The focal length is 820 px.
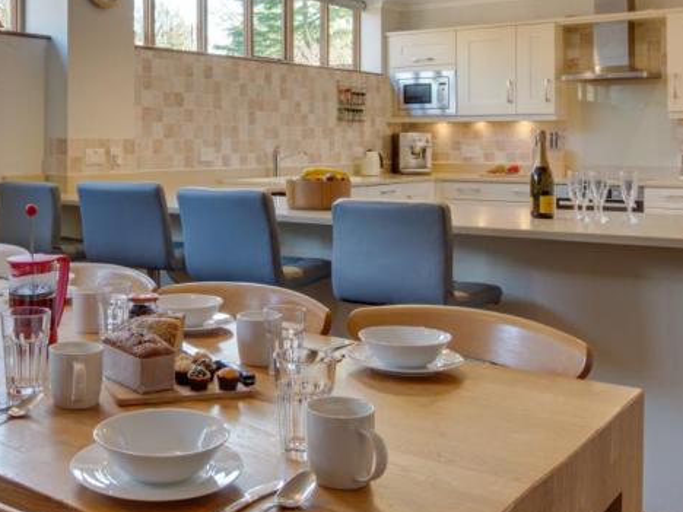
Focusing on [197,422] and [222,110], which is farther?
[222,110]

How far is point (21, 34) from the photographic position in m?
4.20

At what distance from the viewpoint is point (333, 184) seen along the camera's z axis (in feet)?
11.4

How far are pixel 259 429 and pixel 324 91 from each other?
5.57 meters

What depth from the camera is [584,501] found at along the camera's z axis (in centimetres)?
126

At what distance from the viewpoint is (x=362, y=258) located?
2904 mm

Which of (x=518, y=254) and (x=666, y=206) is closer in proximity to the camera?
(x=518, y=254)

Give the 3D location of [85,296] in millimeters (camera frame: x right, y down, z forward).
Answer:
(-570, 93, 1784)

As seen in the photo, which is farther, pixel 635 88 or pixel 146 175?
pixel 635 88

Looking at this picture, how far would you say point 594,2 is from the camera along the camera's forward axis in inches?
266

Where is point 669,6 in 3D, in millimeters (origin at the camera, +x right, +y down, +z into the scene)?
(2478, -1942, 6650)

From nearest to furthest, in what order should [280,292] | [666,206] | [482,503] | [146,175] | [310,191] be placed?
1. [482,503]
2. [280,292]
3. [310,191]
4. [146,175]
5. [666,206]

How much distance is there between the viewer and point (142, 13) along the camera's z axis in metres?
5.09

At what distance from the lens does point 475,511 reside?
3.34 ft

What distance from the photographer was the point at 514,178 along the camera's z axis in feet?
22.6

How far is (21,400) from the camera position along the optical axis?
1312 millimetres

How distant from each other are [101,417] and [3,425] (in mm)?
149

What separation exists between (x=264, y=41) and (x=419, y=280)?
3885mm

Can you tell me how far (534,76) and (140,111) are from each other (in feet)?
11.3

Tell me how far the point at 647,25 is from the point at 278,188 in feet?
11.3

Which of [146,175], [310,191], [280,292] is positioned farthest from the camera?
[146,175]

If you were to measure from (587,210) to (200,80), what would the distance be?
2.76 meters

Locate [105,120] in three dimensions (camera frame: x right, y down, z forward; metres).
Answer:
(-1.37, -0.78, 4.58)
